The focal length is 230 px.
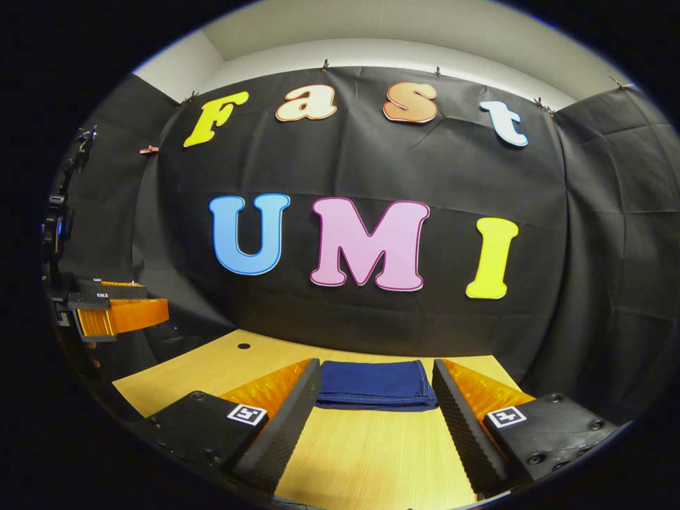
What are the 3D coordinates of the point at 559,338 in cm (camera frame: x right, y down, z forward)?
(83.8, 37.3, 51.2)

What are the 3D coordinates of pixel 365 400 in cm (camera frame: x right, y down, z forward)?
(4.9, 41.1, 45.6)

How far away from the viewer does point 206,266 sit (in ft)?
2.857

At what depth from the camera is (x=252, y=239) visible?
80.4cm

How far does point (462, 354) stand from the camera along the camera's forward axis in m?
0.687

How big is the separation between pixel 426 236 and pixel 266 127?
2.603 feet

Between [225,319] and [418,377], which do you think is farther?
[225,319]

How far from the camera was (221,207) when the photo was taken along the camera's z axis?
2.683 ft

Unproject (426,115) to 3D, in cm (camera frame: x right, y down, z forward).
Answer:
(29.5, -59.7, 64.8)

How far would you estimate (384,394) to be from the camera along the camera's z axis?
480 millimetres

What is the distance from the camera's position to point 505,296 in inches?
24.48

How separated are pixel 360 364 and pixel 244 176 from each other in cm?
87.5

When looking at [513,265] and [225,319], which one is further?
[225,319]

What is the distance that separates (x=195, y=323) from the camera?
928 millimetres

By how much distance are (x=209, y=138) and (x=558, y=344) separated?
1867mm

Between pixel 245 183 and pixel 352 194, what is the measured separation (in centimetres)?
42.9

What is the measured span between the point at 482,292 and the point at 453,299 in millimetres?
107

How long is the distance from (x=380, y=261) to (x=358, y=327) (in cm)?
27.8

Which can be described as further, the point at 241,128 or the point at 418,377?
the point at 241,128

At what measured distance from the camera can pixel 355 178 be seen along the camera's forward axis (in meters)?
0.703

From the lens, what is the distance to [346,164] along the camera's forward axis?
0.706m
